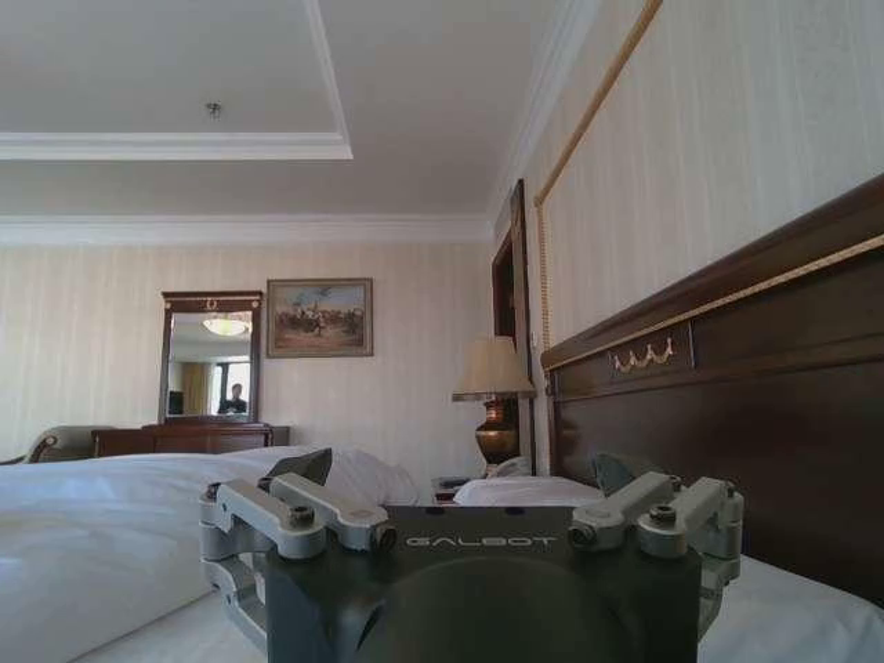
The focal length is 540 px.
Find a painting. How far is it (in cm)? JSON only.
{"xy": [321, 316], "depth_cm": 408.3}
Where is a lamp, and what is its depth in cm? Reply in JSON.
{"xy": [495, 376], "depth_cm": 264.7}
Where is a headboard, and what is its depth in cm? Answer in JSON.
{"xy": [741, 376], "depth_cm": 96.5}
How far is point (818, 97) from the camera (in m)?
0.827
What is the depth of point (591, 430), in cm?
180.1
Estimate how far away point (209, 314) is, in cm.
401.6
